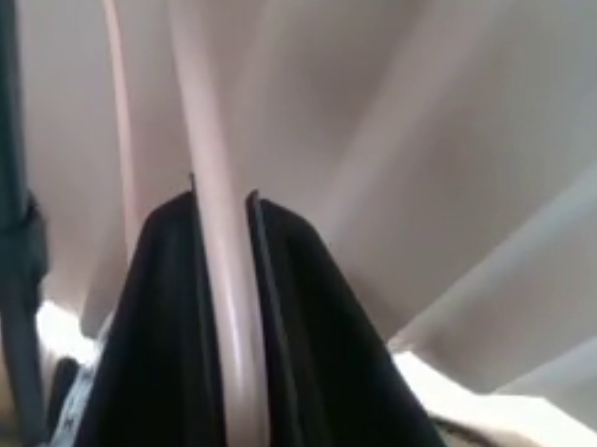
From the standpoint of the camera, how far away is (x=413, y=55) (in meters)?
0.617

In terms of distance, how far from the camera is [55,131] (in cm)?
65.1

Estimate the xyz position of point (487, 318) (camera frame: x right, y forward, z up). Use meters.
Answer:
(0.204, 0.930, -0.106)

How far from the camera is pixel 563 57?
61.4cm

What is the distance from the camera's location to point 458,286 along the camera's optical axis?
84.9 centimetres

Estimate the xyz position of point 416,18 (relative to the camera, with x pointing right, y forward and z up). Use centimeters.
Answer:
(7.7, 57.6, 14.1)

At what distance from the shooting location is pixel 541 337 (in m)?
0.925

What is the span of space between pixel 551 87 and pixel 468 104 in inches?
2.72

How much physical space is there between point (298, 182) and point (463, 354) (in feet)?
1.207

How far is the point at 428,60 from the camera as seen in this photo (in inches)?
24.63

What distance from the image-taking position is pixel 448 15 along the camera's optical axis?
1.902ft

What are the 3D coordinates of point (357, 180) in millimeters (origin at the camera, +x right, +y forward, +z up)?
(53, 798, 41)

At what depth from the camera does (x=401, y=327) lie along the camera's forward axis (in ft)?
3.167

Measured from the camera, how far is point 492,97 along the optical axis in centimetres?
67.0
